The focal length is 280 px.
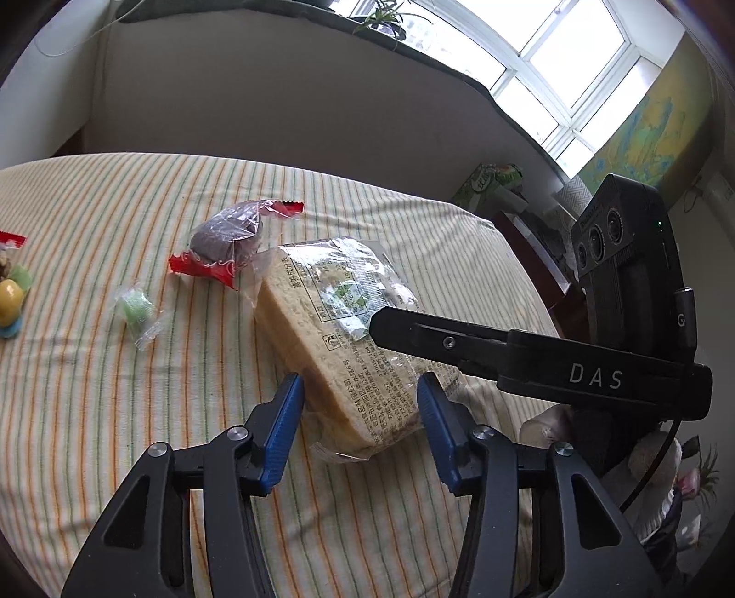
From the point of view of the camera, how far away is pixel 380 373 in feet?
0.393

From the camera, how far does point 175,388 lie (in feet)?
0.341

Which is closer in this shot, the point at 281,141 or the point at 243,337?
the point at 243,337

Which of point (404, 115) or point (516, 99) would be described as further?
point (516, 99)

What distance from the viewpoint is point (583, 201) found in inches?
29.54

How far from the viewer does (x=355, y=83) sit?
460 millimetres

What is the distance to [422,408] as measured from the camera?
99 mm

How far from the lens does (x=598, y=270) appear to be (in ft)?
0.319

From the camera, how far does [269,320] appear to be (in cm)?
12.8

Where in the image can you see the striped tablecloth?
(92, 414)

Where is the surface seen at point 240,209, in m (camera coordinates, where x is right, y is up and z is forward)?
(-0.066, 0.053, 0.138)

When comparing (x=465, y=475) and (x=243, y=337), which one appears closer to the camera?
(x=465, y=475)

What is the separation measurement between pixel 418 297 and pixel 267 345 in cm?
12.3

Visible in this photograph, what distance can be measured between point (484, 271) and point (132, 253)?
312mm

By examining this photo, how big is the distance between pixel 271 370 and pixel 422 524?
11.5 cm

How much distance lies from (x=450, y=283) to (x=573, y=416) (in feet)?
0.536

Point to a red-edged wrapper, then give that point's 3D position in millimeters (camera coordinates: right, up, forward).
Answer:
[229,239], at (-64, 32, 122)

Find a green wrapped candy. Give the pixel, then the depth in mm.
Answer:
(137,310), 104 mm

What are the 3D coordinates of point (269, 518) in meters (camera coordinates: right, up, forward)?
(-0.039, -0.090, 0.090)

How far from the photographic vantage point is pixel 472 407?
0.173 m
